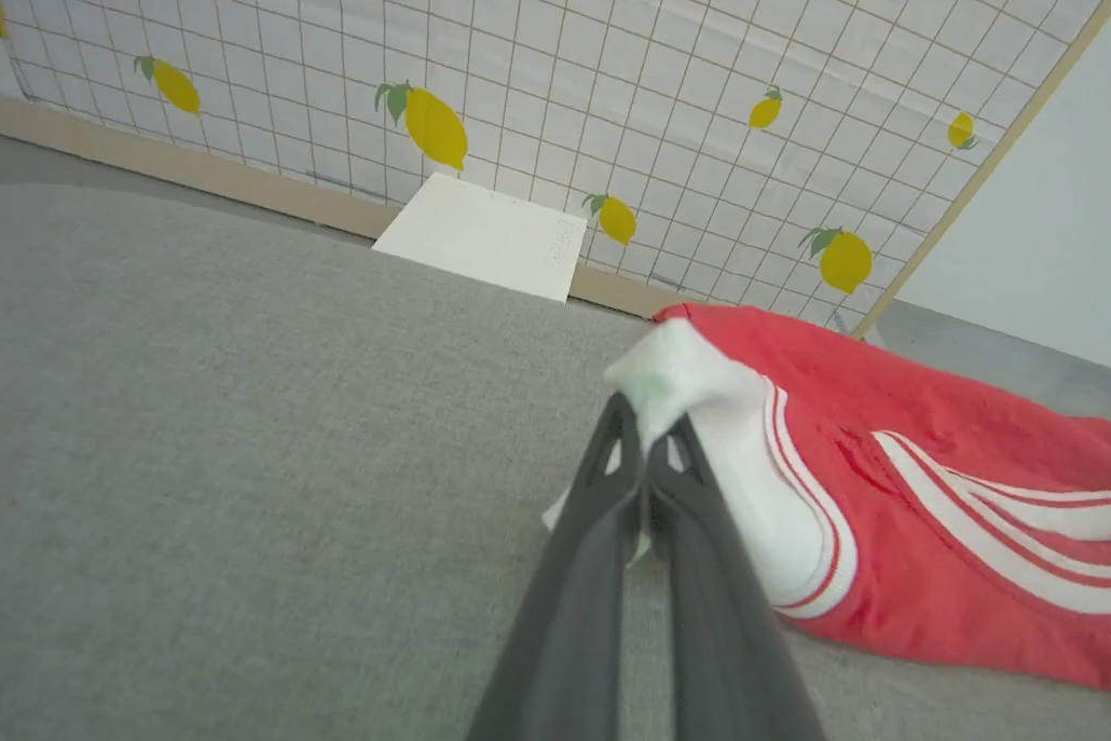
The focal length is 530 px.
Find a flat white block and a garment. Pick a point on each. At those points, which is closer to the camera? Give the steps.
Flat white block: pixel (484, 238), depth ≈ 64.8 cm
Garment: pixel (1014, 519), depth ≈ 20.5 cm
Comparison: 20.5 < 64.8
Closer to the camera: garment
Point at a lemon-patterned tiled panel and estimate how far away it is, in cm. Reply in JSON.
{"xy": [636, 98], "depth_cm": 62.7}
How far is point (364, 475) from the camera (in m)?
0.161
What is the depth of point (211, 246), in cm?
22.4
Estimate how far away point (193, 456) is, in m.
0.151
